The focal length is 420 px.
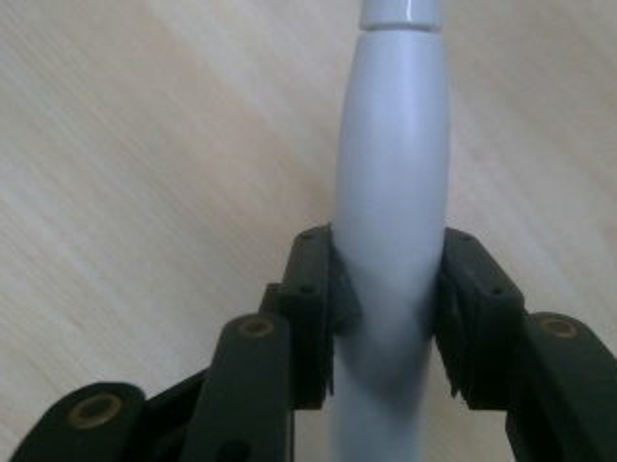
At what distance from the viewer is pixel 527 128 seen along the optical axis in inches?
5.76

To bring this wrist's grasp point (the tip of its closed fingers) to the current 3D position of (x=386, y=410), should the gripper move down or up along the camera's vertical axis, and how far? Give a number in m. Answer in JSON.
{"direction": "down", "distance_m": 0.034}

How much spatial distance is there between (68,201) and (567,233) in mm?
181

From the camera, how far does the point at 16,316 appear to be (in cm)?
15.7

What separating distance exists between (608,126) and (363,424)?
138mm

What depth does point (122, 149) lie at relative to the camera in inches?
6.00

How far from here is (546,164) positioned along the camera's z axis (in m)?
0.147

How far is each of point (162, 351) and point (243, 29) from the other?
4.65 inches

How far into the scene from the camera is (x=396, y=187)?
0.268 ft

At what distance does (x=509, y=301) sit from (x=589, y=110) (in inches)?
4.60

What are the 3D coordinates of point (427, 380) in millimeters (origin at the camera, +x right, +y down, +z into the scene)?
(27, 35, 95)

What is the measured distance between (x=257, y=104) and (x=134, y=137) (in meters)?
0.045

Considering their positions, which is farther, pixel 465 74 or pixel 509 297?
pixel 465 74

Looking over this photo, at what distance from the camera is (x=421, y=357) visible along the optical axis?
3.56 inches

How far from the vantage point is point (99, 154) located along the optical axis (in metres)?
0.153

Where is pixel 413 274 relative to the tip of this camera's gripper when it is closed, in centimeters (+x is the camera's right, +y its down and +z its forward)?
(0.4, 0.3, -2.6)

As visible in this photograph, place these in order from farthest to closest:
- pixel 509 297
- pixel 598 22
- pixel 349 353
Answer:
1. pixel 598 22
2. pixel 349 353
3. pixel 509 297

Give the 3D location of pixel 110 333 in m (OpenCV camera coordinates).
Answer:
(-0.070, 0.037, 0.156)

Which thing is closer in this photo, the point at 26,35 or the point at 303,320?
the point at 303,320

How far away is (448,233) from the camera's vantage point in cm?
9.6

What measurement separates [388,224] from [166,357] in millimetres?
109

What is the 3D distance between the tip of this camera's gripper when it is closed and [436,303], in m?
0.026

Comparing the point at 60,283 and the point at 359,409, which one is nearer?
the point at 359,409

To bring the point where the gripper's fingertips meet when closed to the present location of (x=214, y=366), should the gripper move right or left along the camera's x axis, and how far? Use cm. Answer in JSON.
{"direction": "left", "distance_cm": 3.1}

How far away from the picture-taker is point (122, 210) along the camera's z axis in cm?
15.3

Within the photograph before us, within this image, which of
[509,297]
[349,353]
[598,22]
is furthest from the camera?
[598,22]

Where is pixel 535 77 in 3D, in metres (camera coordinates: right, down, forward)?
(0.082, -0.056, 0.145)
